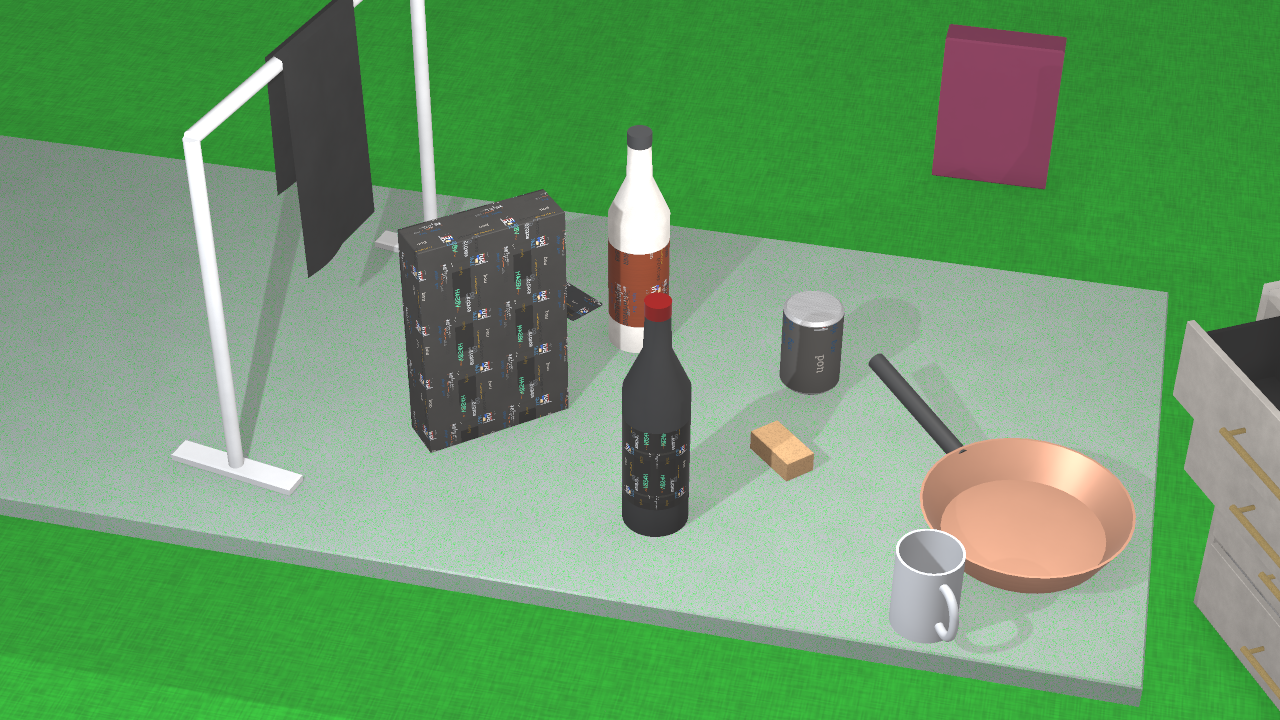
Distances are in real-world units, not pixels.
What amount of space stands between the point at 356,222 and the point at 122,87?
2489 mm

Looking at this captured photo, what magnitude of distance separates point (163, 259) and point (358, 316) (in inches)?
11.88

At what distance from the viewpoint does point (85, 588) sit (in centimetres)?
357.6

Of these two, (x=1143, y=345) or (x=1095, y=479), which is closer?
(x=1095, y=479)

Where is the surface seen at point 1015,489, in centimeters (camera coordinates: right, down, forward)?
(43.6, 15.0, 249.1)

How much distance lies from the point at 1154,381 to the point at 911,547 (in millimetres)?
532

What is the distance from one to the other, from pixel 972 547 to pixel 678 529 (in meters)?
0.331

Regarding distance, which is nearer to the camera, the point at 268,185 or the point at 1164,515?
the point at 268,185

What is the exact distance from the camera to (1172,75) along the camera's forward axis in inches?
195.97

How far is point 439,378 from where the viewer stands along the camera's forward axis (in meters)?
2.485

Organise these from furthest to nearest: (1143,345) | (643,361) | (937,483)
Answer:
(1143,345), (937,483), (643,361)

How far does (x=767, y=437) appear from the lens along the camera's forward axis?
2.527 m

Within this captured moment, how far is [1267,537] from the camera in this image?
10.259ft

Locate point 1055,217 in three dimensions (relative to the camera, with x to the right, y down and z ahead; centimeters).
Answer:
(87.0, -29.9, 449.5)

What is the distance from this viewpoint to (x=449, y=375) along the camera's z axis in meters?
2.490

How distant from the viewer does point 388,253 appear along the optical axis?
287.8cm

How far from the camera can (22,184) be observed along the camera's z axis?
9.873 feet

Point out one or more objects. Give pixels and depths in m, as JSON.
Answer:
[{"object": "pan", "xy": [1019, 504], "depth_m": 2.469}, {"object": "bottle", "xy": [636, 244], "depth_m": 2.605}]
